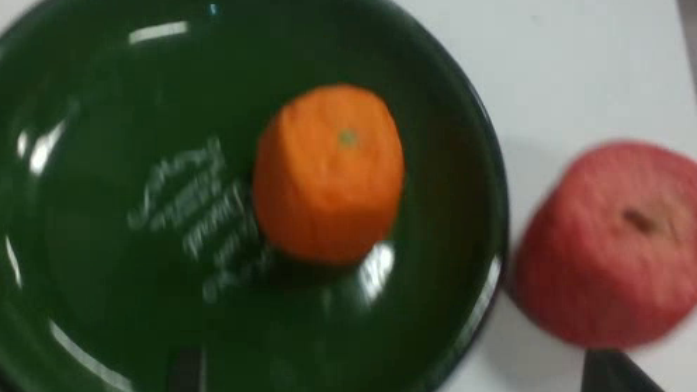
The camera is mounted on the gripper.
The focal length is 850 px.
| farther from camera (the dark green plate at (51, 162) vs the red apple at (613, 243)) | dark green plate |
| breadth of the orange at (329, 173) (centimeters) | 6.0 |
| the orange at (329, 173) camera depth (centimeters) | 31.3 |
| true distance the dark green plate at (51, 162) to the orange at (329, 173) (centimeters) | 11.7 |
